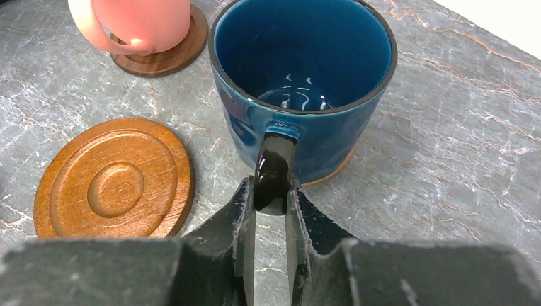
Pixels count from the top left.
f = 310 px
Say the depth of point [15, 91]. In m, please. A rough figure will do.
The distance from the camera to point [15, 91] is 0.27 metres.
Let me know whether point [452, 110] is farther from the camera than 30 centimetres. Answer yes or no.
No
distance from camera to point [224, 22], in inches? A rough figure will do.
The camera sees point [224, 22] at a depth of 6 inches.
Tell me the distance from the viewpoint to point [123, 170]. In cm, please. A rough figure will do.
Measured from the camera, point [123, 170] is 22 centimetres away.
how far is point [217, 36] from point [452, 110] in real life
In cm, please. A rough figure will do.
The real-world distance between point [452, 110] and point [217, 36] is approximately 19 centimetres.
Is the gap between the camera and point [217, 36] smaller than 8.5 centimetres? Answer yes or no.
No
